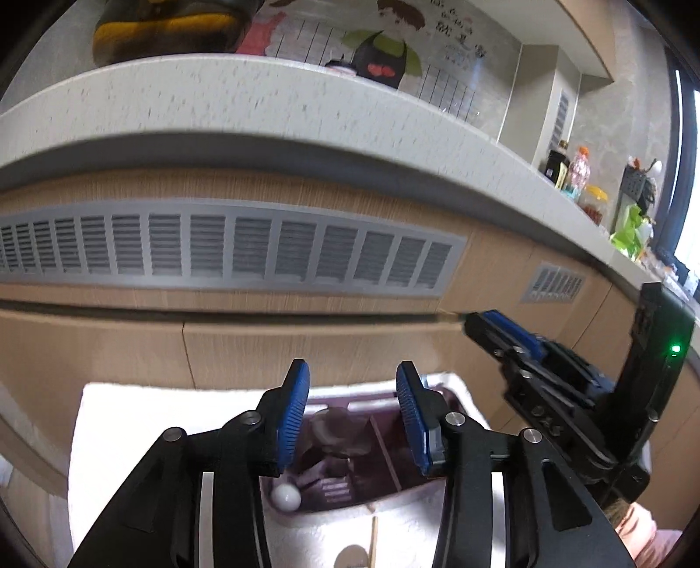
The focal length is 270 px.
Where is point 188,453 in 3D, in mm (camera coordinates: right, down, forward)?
(-50, 49, 61)

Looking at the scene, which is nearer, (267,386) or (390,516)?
(390,516)

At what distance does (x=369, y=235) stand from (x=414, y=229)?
1.81 inches

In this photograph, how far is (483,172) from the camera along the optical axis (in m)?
0.204

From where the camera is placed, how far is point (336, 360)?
0.322 metres

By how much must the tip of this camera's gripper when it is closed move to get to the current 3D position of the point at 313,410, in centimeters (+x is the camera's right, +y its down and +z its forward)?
(-2.9, 5.4, 6.3)

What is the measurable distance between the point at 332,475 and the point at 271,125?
1.003 feet

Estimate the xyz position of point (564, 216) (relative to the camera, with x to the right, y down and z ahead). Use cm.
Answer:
(29.7, -11.0, 27.5)

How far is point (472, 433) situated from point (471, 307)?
312 mm

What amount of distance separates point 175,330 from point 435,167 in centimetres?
28.3

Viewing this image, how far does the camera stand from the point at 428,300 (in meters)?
0.310

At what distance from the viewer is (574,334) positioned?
21.54 inches

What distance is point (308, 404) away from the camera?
7.73 inches

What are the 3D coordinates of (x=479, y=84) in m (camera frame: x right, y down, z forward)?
(0.446, -0.735, 0.641)

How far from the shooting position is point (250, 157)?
0.167 meters

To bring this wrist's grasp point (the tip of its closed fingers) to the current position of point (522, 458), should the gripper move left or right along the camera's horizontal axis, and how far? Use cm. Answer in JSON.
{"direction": "right", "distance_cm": 5.1}

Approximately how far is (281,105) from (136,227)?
14.5cm

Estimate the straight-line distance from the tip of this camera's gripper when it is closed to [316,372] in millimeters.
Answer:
207

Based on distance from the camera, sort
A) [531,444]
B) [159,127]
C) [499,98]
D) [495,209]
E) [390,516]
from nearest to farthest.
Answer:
[531,444] < [159,127] < [390,516] < [495,209] < [499,98]

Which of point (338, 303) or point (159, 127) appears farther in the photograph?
point (338, 303)

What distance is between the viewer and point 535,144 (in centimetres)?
64.4

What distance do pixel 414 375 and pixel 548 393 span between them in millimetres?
84

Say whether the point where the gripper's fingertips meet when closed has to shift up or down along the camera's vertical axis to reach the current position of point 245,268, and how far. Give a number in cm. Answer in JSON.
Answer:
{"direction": "up", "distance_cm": 5.7}

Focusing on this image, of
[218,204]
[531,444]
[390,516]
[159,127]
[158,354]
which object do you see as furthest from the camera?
[158,354]

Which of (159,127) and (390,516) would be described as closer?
(159,127)

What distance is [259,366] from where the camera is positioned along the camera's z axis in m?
0.287

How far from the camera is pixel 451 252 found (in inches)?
10.98
